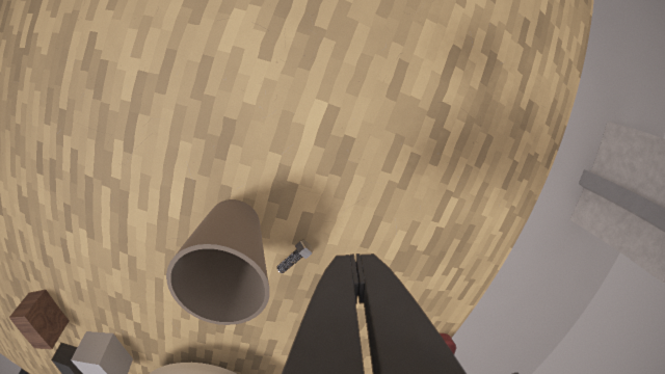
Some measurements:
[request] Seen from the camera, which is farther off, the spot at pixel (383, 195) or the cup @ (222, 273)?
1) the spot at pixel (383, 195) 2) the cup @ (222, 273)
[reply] 1
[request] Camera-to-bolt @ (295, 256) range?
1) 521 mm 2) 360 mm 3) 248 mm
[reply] 3
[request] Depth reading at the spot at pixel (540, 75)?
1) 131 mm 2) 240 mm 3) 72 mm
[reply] 2
